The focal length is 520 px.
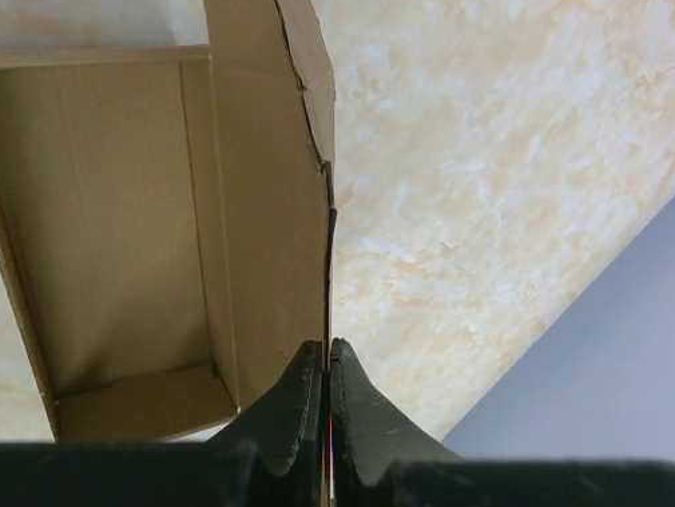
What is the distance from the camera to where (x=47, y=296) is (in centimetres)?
26.2

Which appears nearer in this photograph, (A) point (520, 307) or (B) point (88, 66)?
(B) point (88, 66)

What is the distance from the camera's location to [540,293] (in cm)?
60.3

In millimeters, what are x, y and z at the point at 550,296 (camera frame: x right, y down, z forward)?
(251, 51, 621)

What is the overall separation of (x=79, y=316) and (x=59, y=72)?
0.12 m

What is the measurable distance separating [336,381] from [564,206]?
1.572ft

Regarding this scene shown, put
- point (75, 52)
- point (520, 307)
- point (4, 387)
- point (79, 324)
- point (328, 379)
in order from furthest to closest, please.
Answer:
1. point (520, 307)
2. point (4, 387)
3. point (79, 324)
4. point (75, 52)
5. point (328, 379)

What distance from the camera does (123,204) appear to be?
0.26 meters

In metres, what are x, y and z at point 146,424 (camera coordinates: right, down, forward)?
(-0.099, 0.089, 0.262)

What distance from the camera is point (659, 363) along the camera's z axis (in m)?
0.64

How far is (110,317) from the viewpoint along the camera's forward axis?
28.4cm

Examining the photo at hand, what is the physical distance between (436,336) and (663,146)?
0.32 m

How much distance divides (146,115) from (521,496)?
25.5 centimetres

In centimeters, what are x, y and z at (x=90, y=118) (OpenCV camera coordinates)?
(-11.3, -6.2, 23.8)

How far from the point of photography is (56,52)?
215 mm

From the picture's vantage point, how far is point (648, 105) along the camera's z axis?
505 mm

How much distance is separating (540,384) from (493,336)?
0.16 metres

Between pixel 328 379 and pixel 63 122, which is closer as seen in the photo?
pixel 328 379

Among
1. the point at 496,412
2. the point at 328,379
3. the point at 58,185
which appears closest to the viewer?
the point at 328,379

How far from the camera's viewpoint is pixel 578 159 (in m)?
0.49

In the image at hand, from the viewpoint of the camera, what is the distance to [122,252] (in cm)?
27.3

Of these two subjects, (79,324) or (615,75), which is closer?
(79,324)

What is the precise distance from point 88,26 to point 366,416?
8.62 inches
